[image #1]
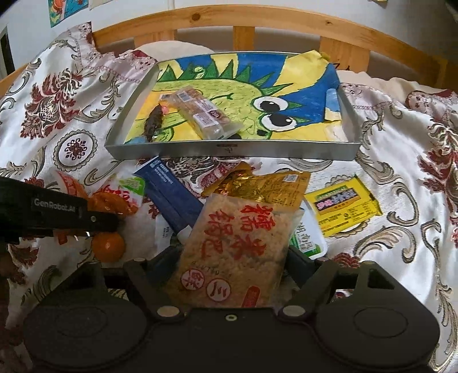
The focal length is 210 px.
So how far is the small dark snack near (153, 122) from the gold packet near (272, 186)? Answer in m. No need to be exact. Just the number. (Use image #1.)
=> 0.22
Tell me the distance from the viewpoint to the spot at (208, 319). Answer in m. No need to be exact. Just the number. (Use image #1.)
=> 0.05
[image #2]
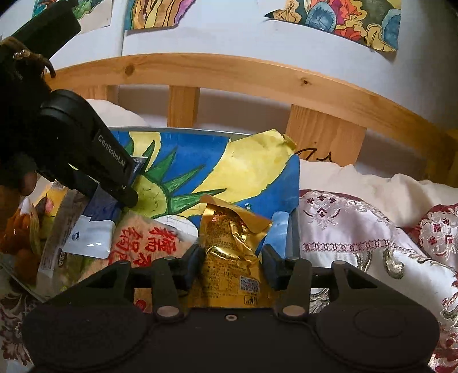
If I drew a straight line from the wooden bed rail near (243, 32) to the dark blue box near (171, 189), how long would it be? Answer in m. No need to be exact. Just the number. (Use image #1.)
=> 0.38
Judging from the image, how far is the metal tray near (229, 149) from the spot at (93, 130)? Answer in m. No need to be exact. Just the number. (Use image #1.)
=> 0.24
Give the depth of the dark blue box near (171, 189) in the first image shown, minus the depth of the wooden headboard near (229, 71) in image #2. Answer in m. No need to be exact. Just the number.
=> -0.04
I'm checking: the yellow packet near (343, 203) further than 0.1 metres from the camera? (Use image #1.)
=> yes
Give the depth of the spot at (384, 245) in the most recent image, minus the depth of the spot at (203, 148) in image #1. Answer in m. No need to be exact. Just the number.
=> -0.11
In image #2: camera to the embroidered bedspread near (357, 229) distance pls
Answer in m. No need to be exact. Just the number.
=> 0.17
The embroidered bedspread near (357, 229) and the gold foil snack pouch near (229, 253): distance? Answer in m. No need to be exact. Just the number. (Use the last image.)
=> 0.12
